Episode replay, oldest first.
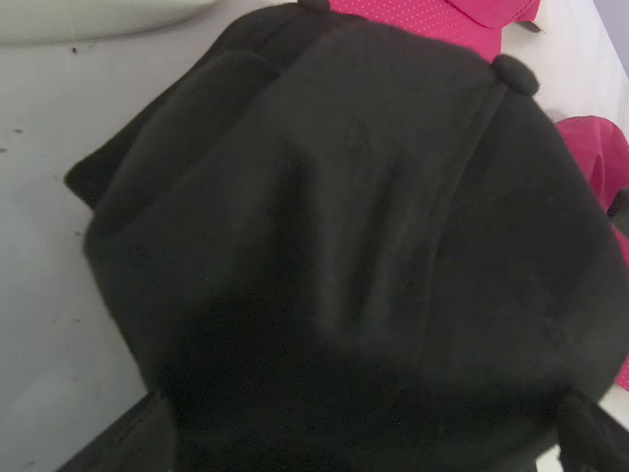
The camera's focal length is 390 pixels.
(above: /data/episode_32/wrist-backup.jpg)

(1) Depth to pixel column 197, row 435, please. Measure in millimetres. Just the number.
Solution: 101
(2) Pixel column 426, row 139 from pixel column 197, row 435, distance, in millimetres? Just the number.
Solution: 86
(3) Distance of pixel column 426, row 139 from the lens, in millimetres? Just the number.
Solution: 92
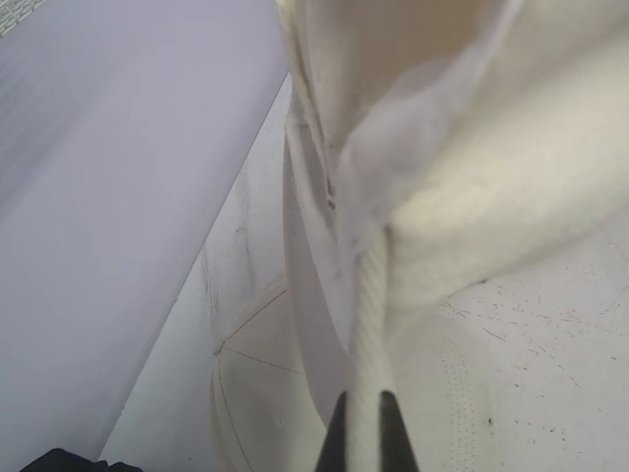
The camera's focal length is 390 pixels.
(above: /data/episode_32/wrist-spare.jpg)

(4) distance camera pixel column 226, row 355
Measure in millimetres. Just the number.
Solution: 313
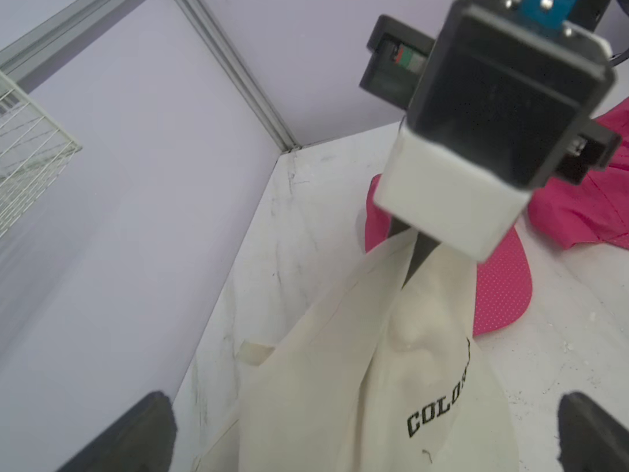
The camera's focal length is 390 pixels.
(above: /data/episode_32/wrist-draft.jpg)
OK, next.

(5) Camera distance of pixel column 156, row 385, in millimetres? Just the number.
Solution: 599
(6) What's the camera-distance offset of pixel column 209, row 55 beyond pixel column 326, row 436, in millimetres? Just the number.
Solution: 562
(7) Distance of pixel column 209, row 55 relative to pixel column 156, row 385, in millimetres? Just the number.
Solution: 538
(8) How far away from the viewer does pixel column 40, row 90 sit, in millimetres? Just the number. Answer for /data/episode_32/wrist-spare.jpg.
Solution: 419
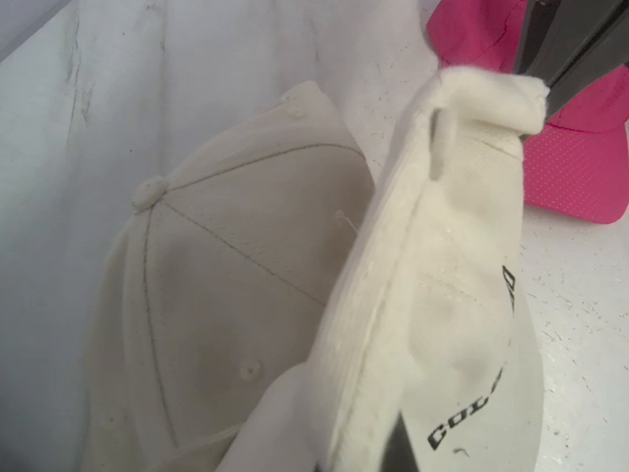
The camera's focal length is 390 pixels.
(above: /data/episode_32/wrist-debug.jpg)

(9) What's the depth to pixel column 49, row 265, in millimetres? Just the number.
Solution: 249
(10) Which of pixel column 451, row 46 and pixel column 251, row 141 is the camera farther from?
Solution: pixel column 451, row 46
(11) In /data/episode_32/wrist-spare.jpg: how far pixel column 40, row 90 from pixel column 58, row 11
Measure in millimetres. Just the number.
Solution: 82
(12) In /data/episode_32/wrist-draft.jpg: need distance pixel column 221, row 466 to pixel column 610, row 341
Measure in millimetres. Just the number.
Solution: 355
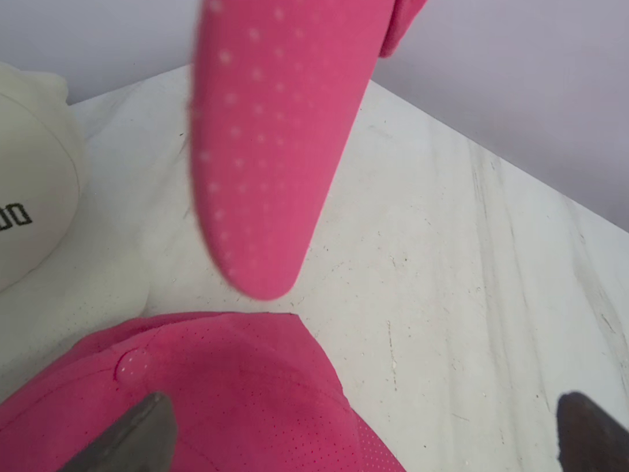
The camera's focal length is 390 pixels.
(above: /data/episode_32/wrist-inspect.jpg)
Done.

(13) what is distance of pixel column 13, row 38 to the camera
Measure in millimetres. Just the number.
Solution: 387
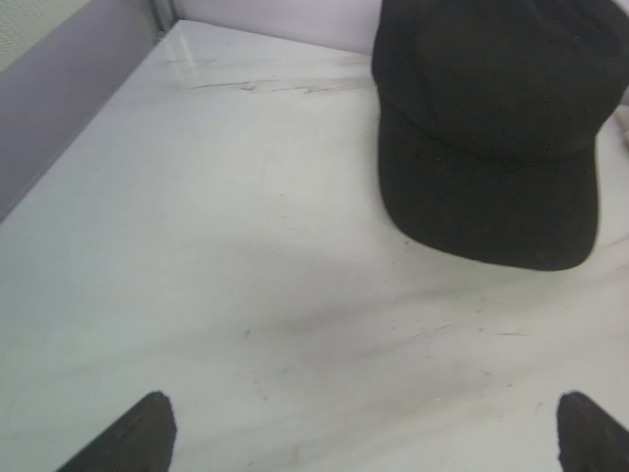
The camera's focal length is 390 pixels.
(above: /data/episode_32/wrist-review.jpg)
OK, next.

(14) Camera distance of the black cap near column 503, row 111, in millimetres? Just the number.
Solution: 250
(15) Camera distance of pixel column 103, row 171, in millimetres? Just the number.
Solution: 353
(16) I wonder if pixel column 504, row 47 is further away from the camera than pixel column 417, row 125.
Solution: nope
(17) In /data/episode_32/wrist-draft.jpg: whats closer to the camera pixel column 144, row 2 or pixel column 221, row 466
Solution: pixel column 221, row 466
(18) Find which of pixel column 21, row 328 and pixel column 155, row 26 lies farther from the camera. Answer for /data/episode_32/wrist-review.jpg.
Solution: pixel column 155, row 26
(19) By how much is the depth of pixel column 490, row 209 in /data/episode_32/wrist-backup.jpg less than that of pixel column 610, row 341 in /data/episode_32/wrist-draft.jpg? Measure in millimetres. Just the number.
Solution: 242
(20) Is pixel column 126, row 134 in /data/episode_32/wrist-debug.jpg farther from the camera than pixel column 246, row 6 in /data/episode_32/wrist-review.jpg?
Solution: nope
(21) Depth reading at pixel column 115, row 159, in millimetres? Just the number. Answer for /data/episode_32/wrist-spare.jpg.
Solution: 486
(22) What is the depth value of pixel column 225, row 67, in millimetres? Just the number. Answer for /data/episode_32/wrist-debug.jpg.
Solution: 308
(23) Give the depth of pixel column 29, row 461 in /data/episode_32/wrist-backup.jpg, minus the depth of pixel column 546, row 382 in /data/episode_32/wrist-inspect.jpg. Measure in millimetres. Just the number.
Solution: -200
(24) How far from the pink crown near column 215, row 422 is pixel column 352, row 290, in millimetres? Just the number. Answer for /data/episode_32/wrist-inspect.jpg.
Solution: 166
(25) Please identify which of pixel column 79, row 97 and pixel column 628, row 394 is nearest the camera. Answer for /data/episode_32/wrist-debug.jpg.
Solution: pixel column 628, row 394
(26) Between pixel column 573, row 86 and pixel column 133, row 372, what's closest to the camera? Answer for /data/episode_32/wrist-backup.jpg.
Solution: pixel column 133, row 372
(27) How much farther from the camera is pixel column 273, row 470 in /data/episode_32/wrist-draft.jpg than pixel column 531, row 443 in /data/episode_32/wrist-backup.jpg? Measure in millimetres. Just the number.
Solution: 110
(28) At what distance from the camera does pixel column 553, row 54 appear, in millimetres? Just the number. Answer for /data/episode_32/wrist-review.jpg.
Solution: 228
